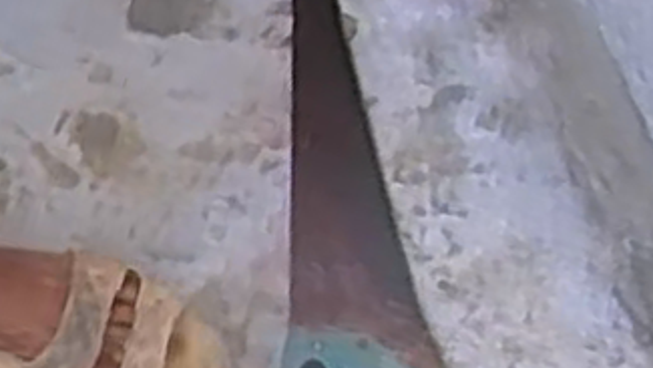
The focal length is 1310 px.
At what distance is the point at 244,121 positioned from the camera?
1.15m

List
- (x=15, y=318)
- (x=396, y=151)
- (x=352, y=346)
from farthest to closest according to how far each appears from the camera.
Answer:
(x=396, y=151) → (x=352, y=346) → (x=15, y=318)

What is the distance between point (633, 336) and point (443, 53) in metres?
0.30

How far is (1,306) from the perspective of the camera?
36.66 inches

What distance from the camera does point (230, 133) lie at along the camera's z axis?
114.3 centimetres

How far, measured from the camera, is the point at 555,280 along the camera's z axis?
1073 mm

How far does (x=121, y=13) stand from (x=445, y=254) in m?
0.38

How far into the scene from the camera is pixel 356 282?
105.4 centimetres

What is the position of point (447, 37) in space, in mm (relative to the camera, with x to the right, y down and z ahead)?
(107, -130, 1165)

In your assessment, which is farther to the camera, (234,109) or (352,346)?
(234,109)

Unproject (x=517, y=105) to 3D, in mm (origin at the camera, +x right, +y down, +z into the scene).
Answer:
(164, -67, 1126)

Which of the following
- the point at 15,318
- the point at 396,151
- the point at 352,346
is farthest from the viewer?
the point at 396,151

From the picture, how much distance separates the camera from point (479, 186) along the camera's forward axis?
1.11 m

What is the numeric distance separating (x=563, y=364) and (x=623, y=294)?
2.91 inches

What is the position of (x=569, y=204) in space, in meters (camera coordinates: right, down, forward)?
(0.202, 0.017, 1.086)

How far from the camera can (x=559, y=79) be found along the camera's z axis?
43.23 inches

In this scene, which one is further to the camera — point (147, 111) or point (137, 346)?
point (147, 111)

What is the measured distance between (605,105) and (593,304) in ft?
0.53

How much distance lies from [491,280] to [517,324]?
0.145ft

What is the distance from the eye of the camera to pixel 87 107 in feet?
3.81

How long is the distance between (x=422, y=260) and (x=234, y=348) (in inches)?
6.82

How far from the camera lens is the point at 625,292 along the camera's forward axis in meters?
1.03
